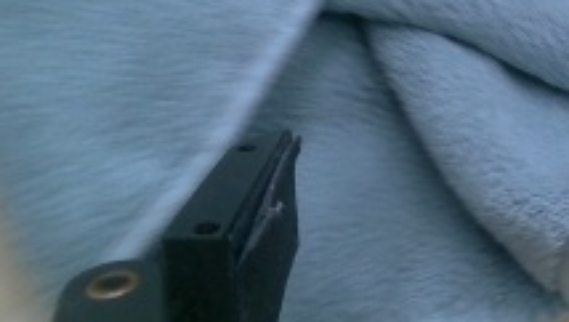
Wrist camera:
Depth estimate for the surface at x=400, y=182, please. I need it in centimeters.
The camera is 18.5 centimeters from the surface at x=400, y=182.
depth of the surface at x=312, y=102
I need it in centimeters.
The depth is 19.1 centimeters.
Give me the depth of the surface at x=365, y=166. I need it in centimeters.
It's 18.5 centimeters away.
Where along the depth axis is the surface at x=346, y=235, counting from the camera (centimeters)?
Approximately 17.2 centimeters.
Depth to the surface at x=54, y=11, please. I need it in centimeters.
17.4 centimeters.
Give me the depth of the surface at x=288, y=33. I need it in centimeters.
16.8 centimeters or so.
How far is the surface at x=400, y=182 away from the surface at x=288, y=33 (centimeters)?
Roughly 5.9 centimeters in a straight line.
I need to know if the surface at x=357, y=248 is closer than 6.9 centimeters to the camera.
no
